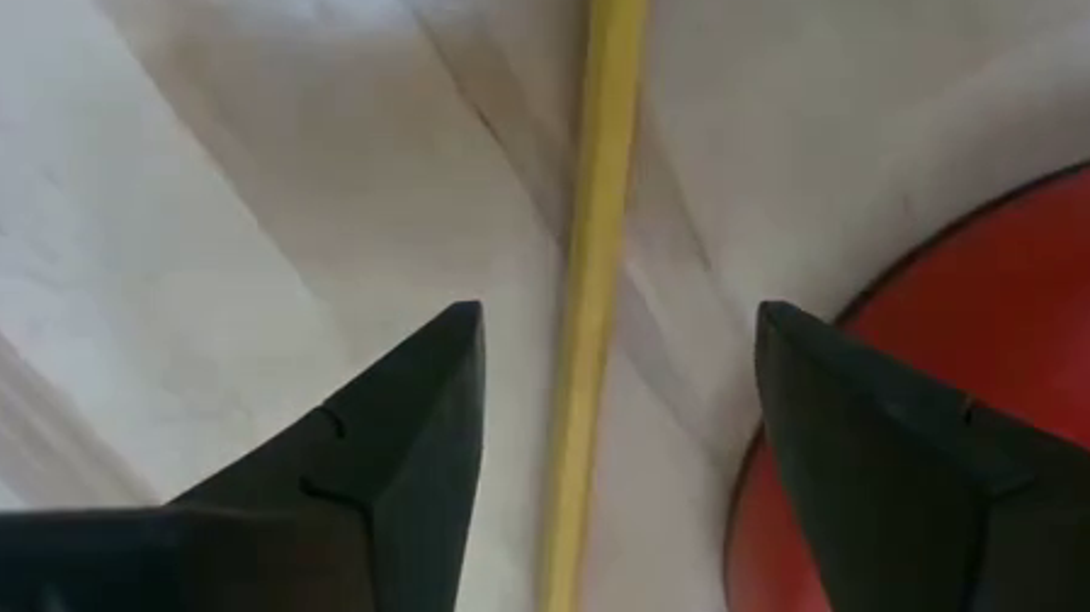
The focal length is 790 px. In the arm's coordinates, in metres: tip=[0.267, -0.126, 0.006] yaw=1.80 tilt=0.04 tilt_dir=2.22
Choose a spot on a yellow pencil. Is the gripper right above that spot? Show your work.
Yellow pencil: pixel (600, 154)
Going straight down, the gripper lands at: (628, 275)
Error right in the picture ~ -0.004 m
Error up in the picture ~ 0.021 m
Picture right, in the arm's axes = (cos(yaw), sin(yaw)) = (cos(1.80), sin(1.80)) = (-0.227, 0.974)
Picture up, in the arm's axes = (-sin(yaw), cos(yaw)) = (-0.974, -0.227)
Move = error right * picture right + error up * picture up = -0.004 * (-0.227, 0.974) + 0.021 * (-0.974, -0.227) = (-0.020, -0.009) m
Goal = tip + move = (0.267, -0.126) + (-0.020, -0.009) = (0.247, -0.135) m
Length of the move = sqrt((-0.020)**2 + (-0.009)**2) = 0.022 m
Lined up (within 0.02 m)? 0.022 >= 0.02, so no
